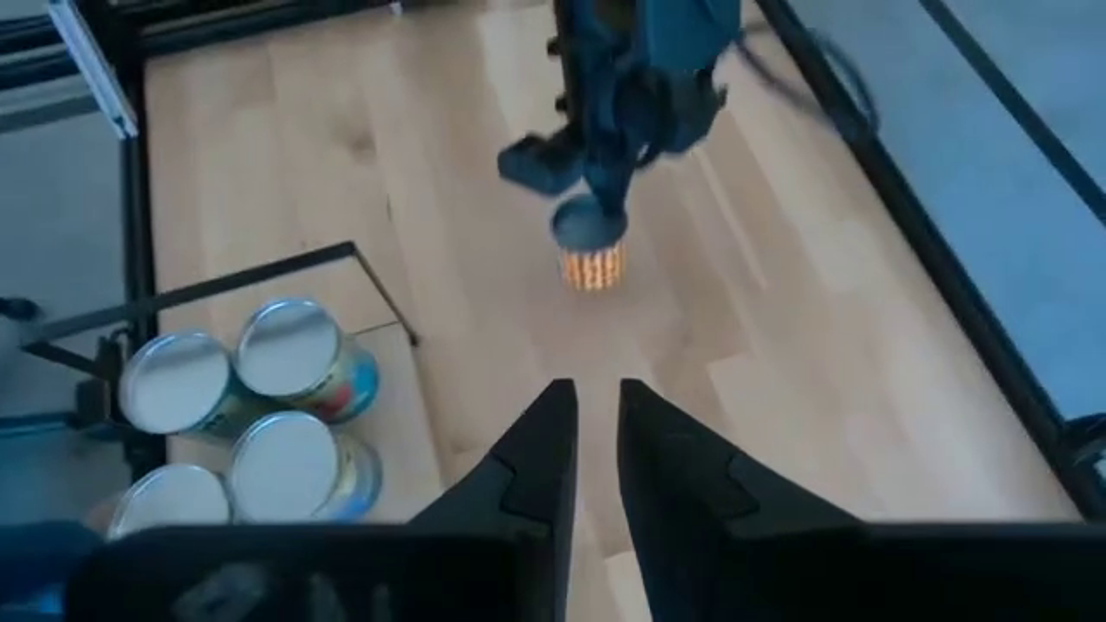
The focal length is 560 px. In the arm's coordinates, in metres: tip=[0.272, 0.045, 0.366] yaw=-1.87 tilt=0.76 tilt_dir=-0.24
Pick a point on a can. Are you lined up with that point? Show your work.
Can: at (591, 265)
Going straight down, the gripper lands at: (592, 514)
Offset right in the image ~ 0.003 m
Offset up in the image ~ 0.201 m
Image right, in the arm's axes = (cos(yaw), sin(yaw)) = (cos(-1.87), sin(-1.87)) = (-0.295, -0.956)
Image up, in the arm's axes = (-sin(yaw), cos(yaw)) = (0.956, -0.295)
Move = offset right * image right + offset up * image up = 0.003 * (-0.295, -0.956) + 0.201 * (0.956, -0.295) = (0.191, -0.062) m
New position = tip + move = (0.272, 0.045) + (0.191, -0.062) = (0.463, -0.017) m
Length of the move = sqrt(0.191**2 + (-0.062)**2) = 0.201 m
Lined up (within 0.02 m)? 0.201 >= 0.02, so no
